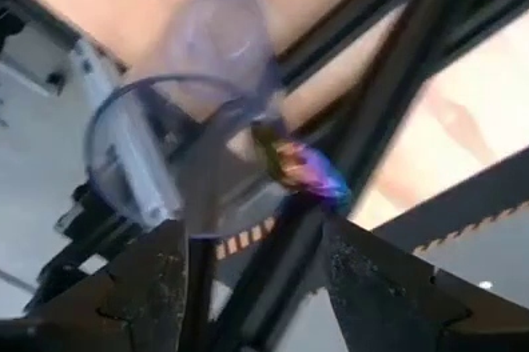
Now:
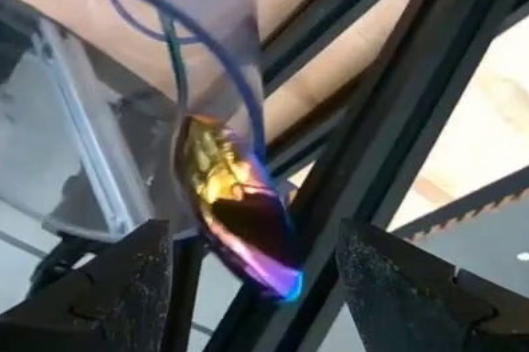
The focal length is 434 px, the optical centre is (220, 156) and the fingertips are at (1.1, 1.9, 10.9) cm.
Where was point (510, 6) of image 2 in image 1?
[442, 53]
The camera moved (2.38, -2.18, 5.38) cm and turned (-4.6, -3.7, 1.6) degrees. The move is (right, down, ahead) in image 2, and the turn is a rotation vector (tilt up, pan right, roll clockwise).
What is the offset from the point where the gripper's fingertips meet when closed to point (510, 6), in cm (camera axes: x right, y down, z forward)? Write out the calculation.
In image 1: (442, 53)
Lens distortion: small
With the camera's turn undone = (442, 53) rotated by (4.6, 3.7, -1.6) degrees = (481, 4)
Disparity in x = 481 - 510 = -29 px
Pixels from centre = 481 - 220 = 261 px
Depth = (focal length * move right - pixels from centre * move ahead) / disparity = (434 * 2.38 - 261 * 5.38) / (-29) = (1032.92 - 1404.18) / (-29) = -371.26 / (-29) = 12.8 cm
Right of the camera: about 8.7 cm
Down from the camera: about -4.5 cm
From the fingertips = (right, down, depth) - fingertips = (8.7, -4.5, 12.8) - (1.1, 1.9, 10.9) = (7.6, -6.4, 1.9) cm
Is that point where the fingertips would close? no
